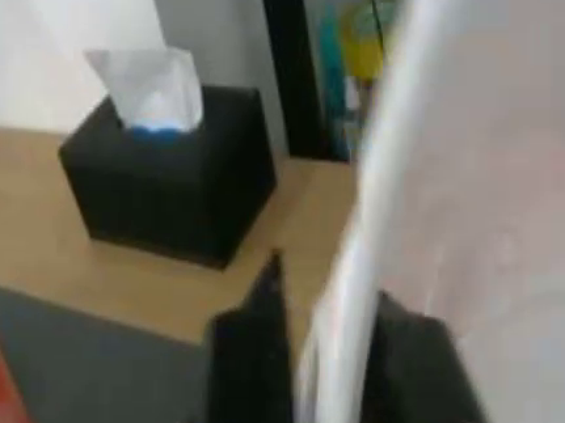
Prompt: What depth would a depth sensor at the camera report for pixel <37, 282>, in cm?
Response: The depth of pixel <37, 282> is 75cm.

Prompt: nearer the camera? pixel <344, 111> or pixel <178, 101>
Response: Looking at pixel <344, 111> and pixel <178, 101>, what sits nearer the lens is pixel <178, 101>.

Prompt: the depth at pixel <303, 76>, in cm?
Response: The photo places pixel <303, 76> at a depth of 91cm.

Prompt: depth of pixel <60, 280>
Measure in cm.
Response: Pixel <60, 280> sits 74cm from the camera.

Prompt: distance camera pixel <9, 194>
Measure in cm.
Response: The distance between the lens and pixel <9, 194> is 89cm.

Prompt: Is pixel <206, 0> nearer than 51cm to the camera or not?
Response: No

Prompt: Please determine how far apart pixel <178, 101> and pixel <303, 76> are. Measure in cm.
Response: The Euclidean distance from pixel <178, 101> to pixel <303, 76> measures 27cm.

